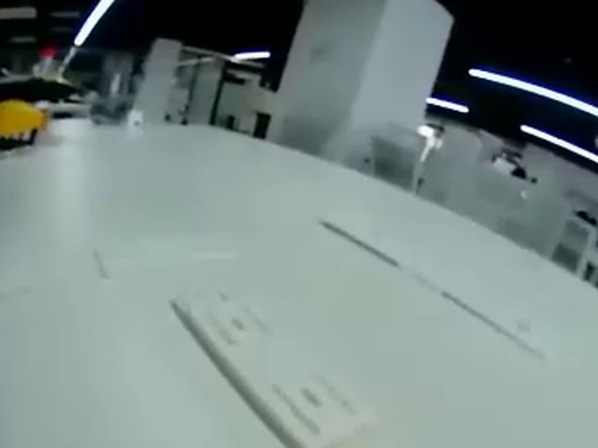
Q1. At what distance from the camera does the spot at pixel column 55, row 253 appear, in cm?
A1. Its depth is about 21.9 cm.

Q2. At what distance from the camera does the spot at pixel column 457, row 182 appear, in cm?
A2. Its depth is about 123.3 cm.

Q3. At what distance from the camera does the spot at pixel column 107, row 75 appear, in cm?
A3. Its depth is about 512.2 cm.

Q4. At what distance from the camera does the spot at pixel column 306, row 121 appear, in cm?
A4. Its depth is about 284.1 cm.

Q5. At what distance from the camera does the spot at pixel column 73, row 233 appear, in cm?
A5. Its depth is about 25.8 cm.

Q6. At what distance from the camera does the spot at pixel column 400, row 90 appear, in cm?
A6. Its depth is about 278.5 cm.

